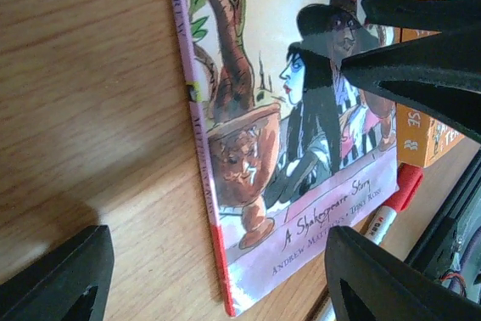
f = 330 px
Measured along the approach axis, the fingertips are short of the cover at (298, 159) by 4.7cm.
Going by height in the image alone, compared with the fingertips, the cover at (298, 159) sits higher.
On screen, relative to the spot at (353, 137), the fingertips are lower.
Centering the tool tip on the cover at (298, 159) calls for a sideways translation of 3.3cm to the right.
